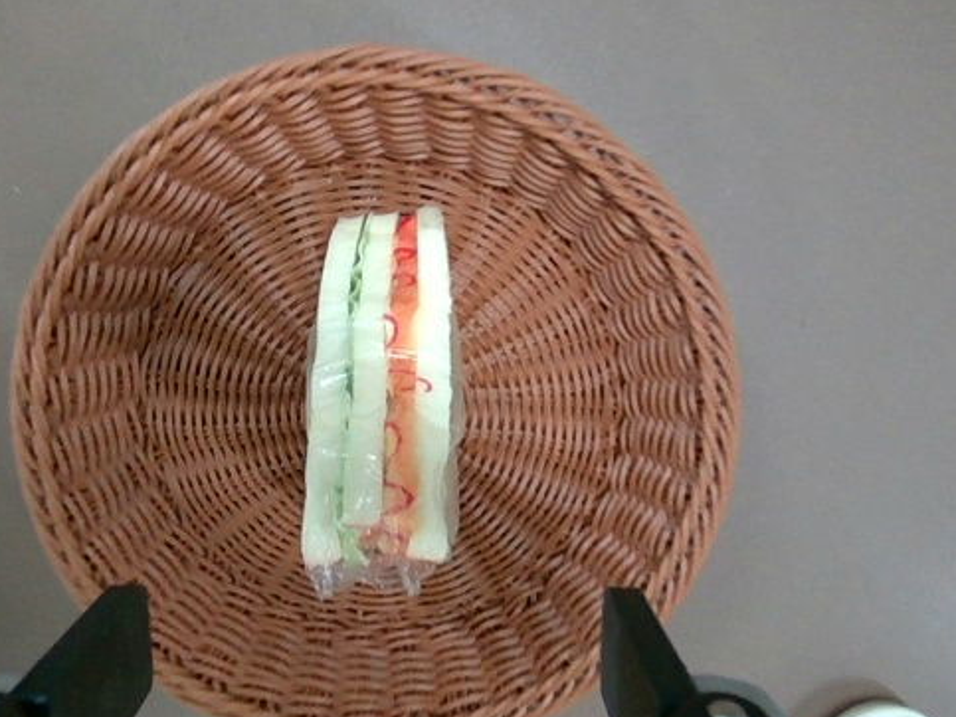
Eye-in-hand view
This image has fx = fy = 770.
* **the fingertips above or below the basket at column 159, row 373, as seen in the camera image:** Below.
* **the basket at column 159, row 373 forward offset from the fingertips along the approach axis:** 18.9 cm.
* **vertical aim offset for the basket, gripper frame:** Up by 1.2 cm.
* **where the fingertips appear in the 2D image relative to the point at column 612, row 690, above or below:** Above.
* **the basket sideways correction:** Left by 11.4 cm.
